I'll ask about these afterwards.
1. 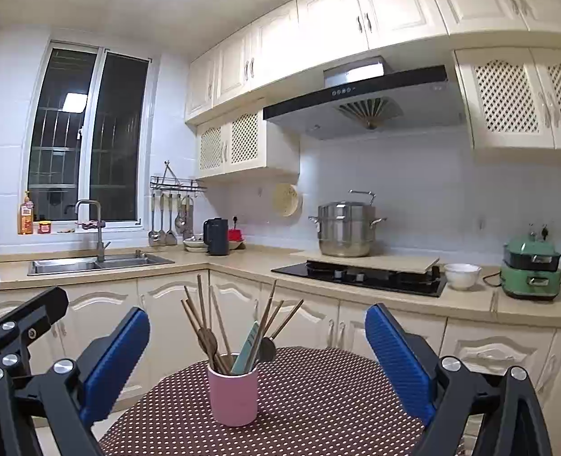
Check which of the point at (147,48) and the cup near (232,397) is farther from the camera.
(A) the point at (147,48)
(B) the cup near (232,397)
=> A
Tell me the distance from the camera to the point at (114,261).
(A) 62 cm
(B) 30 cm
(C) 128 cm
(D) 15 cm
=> C
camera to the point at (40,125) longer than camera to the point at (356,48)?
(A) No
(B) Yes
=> B
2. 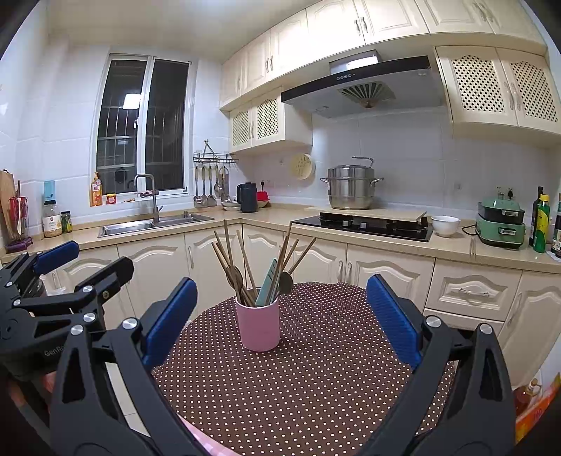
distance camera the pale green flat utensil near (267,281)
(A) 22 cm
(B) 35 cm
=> B
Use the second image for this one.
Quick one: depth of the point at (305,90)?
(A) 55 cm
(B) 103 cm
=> B
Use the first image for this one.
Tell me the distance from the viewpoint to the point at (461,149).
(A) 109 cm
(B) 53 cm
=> A
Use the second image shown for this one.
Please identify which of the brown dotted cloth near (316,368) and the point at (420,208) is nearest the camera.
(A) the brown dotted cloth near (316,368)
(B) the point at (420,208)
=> A
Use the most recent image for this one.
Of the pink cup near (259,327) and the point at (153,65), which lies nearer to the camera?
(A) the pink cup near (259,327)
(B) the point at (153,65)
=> A
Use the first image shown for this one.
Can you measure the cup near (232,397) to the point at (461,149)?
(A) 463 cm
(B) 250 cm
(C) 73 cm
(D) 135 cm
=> D
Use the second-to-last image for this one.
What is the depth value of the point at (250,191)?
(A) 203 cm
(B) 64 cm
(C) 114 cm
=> A
